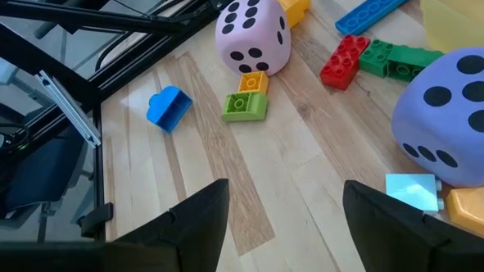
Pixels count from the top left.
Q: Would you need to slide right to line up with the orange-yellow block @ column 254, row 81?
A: no
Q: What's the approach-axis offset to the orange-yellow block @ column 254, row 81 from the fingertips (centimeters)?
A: 26.8
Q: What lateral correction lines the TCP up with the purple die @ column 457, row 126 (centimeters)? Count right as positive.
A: +11.9
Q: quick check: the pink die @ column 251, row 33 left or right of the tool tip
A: left
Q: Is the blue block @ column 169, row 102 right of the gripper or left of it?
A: left
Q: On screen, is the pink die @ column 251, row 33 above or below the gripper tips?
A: above
